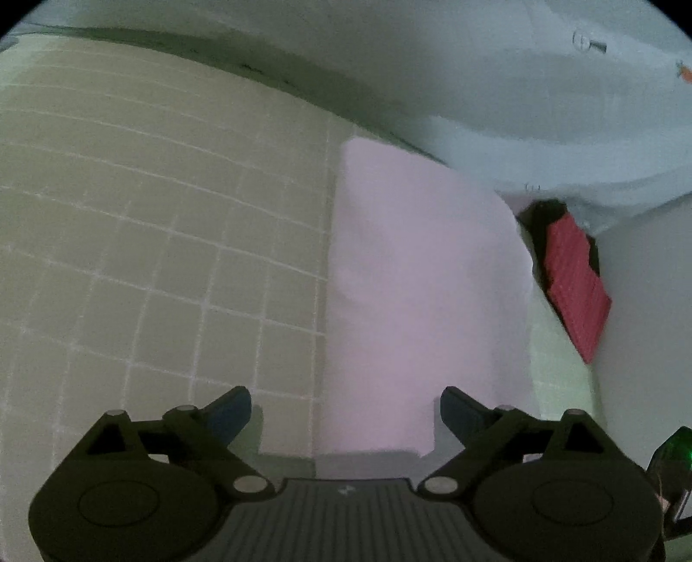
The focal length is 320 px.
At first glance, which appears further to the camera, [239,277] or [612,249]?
[612,249]

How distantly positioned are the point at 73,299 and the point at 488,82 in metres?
0.493

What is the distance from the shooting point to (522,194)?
0.529 m

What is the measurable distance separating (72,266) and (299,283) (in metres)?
0.173

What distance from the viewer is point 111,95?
8.73 inches

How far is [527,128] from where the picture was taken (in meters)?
0.380

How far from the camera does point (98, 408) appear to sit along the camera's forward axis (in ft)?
0.469

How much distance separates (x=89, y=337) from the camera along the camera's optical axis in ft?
0.502

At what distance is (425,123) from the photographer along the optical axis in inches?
16.10

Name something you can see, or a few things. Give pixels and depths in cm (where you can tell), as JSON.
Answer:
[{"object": "red cloth", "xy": [578, 281], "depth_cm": 54.3}, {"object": "pale pink garment", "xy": [426, 285]}]

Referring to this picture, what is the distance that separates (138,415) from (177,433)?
0.348 feet

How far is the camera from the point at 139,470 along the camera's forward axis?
0.057 meters

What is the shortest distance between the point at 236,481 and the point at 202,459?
14 mm

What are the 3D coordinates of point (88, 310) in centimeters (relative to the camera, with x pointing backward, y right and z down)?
(-15.7, -15.8, -0.2)

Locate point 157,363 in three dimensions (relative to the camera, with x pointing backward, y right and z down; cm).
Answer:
(-17.4, -11.2, 3.0)

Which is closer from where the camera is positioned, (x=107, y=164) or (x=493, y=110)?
(x=107, y=164)

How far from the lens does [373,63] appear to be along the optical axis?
1.034 feet

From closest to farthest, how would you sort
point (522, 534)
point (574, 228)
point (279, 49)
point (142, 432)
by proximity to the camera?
point (522, 534) < point (142, 432) < point (279, 49) < point (574, 228)
